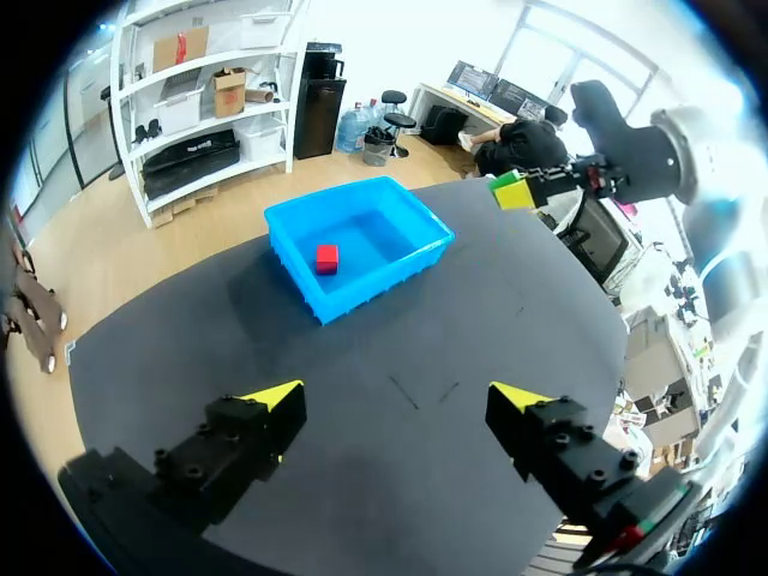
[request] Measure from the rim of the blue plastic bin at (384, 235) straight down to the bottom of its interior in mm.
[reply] 69 mm
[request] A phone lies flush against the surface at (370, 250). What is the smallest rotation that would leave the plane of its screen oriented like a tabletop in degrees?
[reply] 2°
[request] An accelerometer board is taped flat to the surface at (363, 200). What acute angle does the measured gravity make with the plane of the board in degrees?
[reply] 3°
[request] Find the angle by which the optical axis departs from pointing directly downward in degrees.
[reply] 38°
